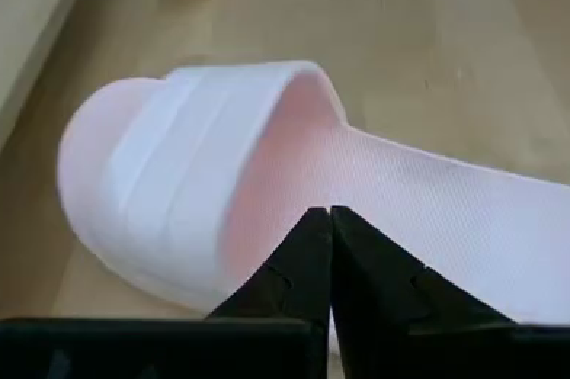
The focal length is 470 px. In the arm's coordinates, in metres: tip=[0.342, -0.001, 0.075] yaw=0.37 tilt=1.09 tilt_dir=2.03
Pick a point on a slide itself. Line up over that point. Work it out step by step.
Slide itself: at (210, 150)
Going straight down, the gripper lands at: (352, 354)
Gap right in the picture ≈ -0.043 m
Gap up in the picture ≈ 0.053 m
Picture right, in the arm's axes = (cos(yaw), sin(yaw)) = (cos(0.37), sin(0.37)) = (0.932, 0.362)
Picture up, in the arm's axes = (-sin(yaw), cos(yaw)) = (-0.362, 0.932)
Move = gap right * picture right + gap up * picture up = -0.043 * (0.932, 0.362) + 0.053 * (-0.362, 0.932) = (-0.059, 0.034) m
Goal = tip + move = (0.342, -0.001) + (-0.059, 0.034) = (0.283, 0.033) m
Length of the move = sqrt((-0.059)^2 + 0.034^2) = 0.068 m
Lined up to begin with (within 0.02 m)? 0.068 >= 0.02, so no
